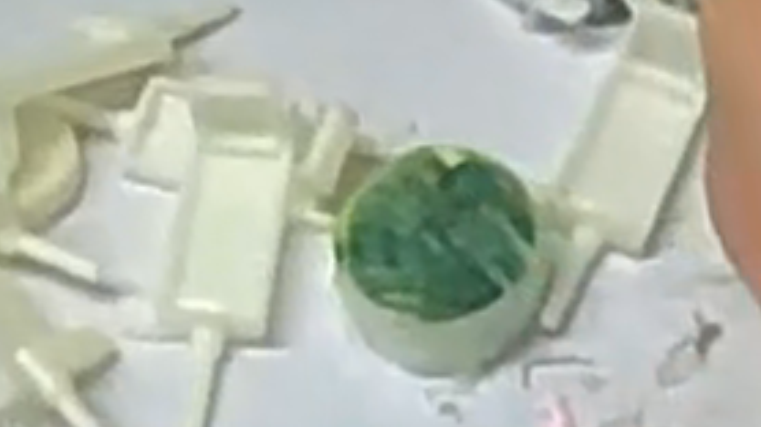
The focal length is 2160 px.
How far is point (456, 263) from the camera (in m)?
0.336
